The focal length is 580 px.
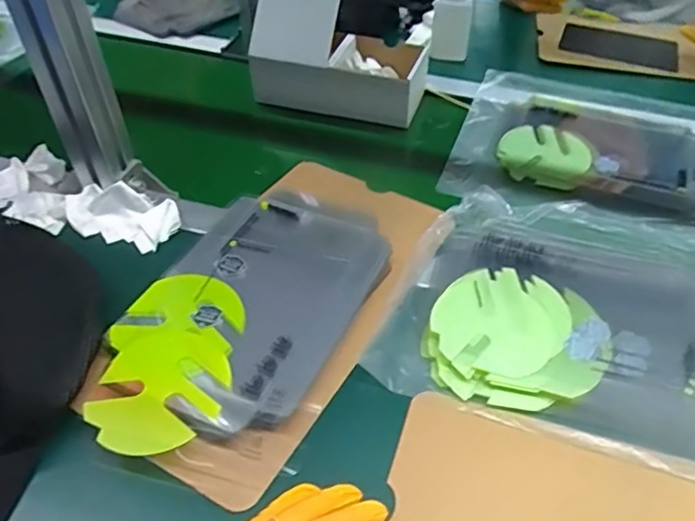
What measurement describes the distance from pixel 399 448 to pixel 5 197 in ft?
1.611

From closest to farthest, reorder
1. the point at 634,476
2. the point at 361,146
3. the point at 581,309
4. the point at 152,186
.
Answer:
the point at 634,476
the point at 581,309
the point at 152,186
the point at 361,146

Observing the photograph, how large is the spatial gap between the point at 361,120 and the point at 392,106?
2.03 inches

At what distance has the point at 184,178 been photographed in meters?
0.844

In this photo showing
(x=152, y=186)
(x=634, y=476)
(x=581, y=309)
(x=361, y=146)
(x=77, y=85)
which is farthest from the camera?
(x=361, y=146)

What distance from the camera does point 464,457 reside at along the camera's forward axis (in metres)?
0.402

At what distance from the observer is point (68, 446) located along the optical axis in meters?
0.408

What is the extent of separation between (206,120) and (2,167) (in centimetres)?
25.2

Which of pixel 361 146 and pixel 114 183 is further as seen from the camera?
pixel 361 146

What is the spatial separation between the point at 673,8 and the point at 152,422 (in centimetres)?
108.5

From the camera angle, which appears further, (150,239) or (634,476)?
(150,239)

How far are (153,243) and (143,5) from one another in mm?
681

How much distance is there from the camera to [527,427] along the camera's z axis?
1.356ft

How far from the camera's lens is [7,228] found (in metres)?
0.533

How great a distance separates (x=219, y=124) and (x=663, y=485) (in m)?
0.670

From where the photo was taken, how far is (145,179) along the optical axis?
0.608m

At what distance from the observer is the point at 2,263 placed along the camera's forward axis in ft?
1.629

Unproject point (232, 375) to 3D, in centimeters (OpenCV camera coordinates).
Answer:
(-8.3, 8.4, 42.7)

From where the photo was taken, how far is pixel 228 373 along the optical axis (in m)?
0.431

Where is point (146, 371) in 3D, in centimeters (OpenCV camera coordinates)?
(-14.5, 8.1, 43.1)

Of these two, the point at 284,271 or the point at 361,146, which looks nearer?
the point at 284,271

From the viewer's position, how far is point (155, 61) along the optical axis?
2.997ft

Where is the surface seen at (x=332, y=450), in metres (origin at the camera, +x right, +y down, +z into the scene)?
(-0.010, 0.133, 0.406)
